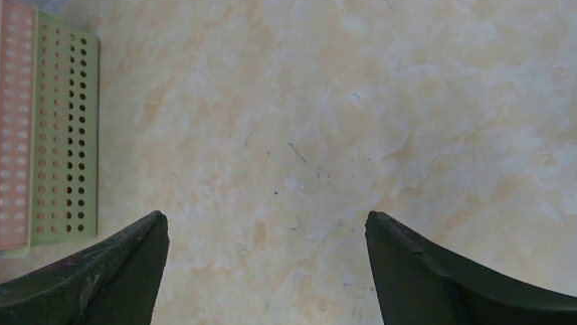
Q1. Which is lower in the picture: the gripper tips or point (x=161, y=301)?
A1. point (x=161, y=301)

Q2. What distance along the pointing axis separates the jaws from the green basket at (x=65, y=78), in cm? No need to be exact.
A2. approximately 30cm

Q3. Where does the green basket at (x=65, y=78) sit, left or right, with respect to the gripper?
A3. left

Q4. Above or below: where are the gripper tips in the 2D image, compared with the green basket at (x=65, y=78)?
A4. below

